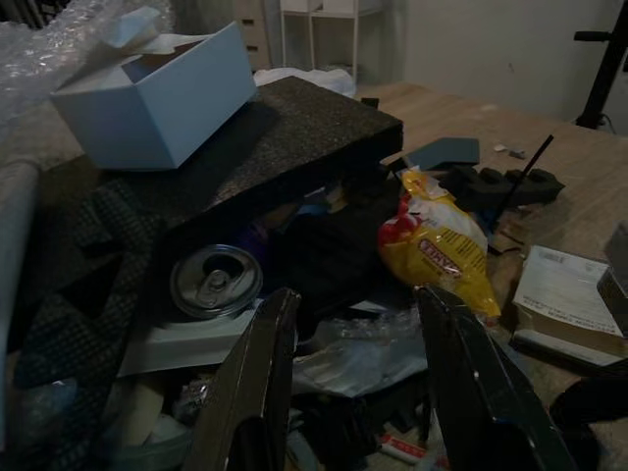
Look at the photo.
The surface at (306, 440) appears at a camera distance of 22.2 cm.
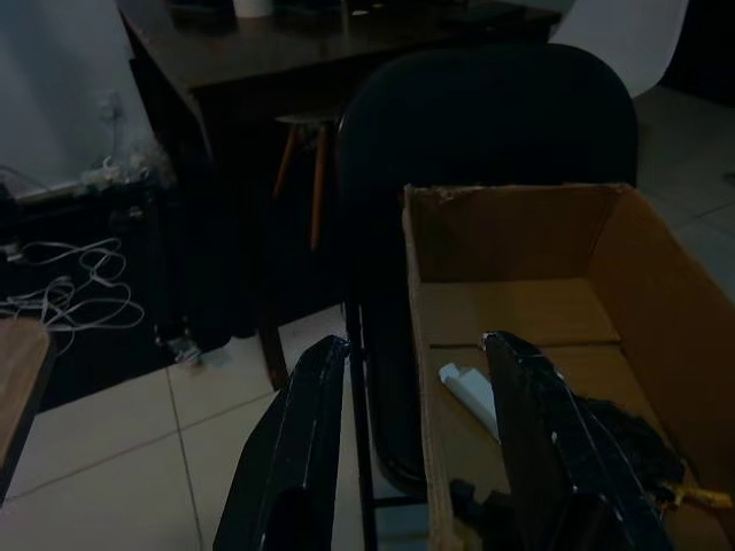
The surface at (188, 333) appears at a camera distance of 105.1 cm.
